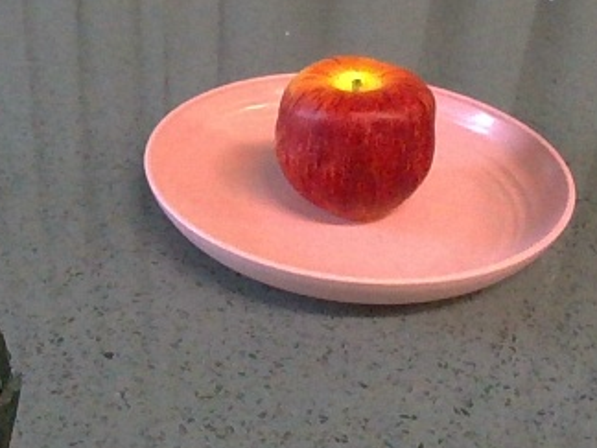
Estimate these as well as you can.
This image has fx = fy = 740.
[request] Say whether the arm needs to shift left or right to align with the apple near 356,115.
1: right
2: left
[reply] 1
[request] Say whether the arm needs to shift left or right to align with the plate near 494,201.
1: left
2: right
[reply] 2
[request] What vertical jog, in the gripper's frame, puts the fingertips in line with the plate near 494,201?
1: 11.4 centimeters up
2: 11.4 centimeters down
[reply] 2
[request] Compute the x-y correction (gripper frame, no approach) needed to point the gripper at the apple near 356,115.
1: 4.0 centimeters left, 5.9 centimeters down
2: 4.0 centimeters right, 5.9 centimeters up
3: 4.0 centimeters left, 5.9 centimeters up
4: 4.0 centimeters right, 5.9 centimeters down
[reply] 4
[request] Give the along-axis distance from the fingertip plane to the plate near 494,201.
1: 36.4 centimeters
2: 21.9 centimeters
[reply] 2
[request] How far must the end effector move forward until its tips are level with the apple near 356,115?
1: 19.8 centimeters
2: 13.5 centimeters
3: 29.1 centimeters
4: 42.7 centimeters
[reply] 1
